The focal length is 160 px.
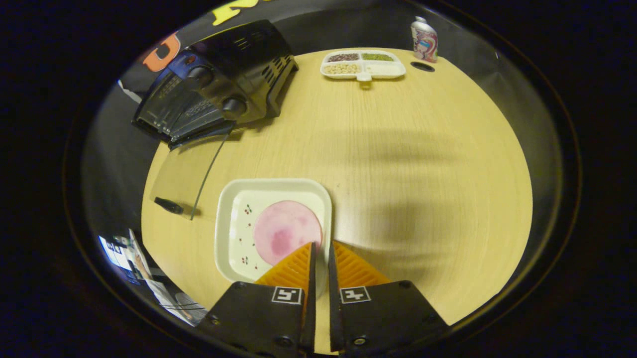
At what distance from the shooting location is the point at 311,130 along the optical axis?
18.6cm

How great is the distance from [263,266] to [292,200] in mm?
88

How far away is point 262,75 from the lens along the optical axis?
155 mm

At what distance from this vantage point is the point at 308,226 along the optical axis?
0.455ft

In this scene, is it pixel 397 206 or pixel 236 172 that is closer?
pixel 397 206

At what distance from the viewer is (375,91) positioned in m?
0.186

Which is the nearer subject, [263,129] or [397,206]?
[397,206]

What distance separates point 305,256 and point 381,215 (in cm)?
7.8

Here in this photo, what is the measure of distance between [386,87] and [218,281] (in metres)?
0.413

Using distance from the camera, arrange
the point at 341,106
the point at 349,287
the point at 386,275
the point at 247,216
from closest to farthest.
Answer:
the point at 349,287, the point at 386,275, the point at 247,216, the point at 341,106

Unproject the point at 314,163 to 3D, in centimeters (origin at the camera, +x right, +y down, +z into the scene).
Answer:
(-0.6, -2.3, 16.9)

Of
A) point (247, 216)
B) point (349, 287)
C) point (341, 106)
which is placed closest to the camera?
point (349, 287)

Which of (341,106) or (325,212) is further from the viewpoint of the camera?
(341,106)

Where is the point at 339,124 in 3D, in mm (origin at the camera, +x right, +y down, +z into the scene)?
(24, -80, 179)

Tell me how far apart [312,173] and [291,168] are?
0.086ft

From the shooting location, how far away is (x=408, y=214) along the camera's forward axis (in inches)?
5.02

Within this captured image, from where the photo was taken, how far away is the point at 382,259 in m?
0.120

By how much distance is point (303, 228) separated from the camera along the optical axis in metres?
0.139

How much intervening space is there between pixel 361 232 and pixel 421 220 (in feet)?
0.195

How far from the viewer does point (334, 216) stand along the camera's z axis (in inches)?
5.72

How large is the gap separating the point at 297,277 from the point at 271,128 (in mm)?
206

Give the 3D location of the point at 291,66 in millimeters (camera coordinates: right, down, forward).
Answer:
(-57, -270, 236)

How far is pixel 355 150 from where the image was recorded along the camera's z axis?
162 mm
